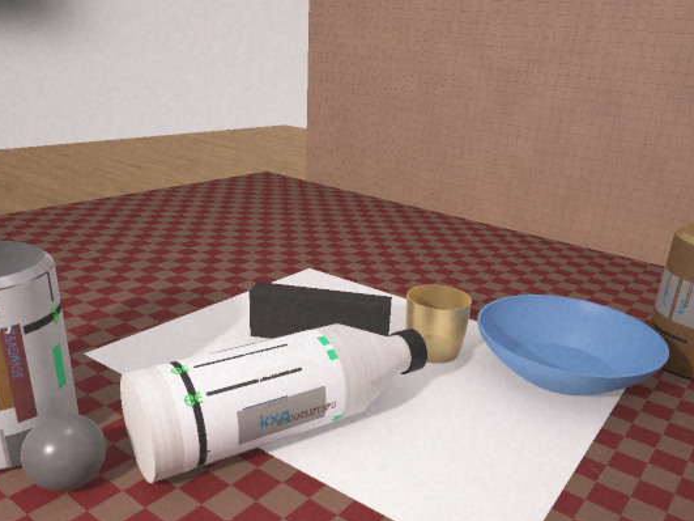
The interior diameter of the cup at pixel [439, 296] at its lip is 1.9 in.
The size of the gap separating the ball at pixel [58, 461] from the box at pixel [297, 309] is 6.8 in.
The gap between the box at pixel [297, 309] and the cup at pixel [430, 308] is 0.5 in.
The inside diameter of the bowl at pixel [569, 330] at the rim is 5.4 in.
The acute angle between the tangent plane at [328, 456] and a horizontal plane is 0 deg.
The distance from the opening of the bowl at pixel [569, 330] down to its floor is 1.2 in.
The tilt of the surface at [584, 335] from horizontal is 40 deg.
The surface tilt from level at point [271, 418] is 87 deg.
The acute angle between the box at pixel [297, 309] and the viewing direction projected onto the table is 80 deg.
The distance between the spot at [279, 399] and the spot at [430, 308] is 6.2 in.
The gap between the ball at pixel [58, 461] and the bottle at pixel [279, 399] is 0.6 in.
